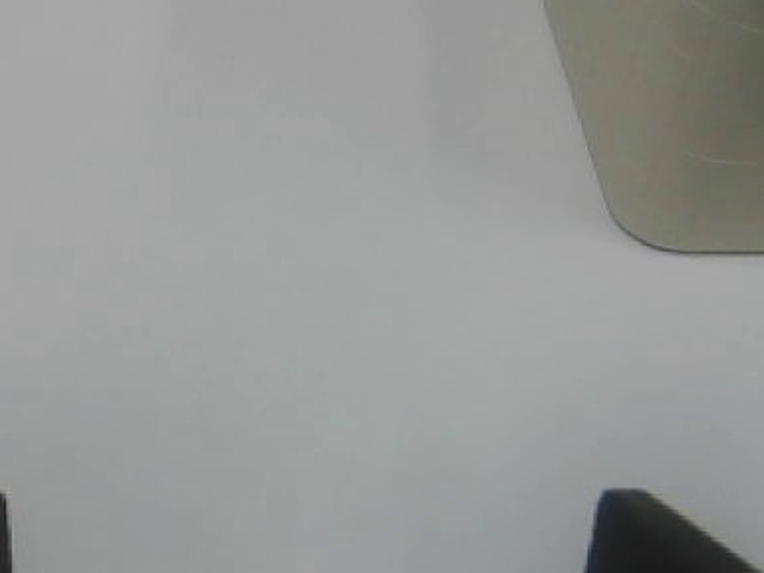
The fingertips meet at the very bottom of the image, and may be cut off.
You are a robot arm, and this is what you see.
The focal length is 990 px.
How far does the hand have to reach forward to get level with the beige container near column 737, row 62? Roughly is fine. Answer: about 28 centimetres
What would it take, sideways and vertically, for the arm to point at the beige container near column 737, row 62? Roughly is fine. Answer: 17 centimetres to the right and 2 centimetres up
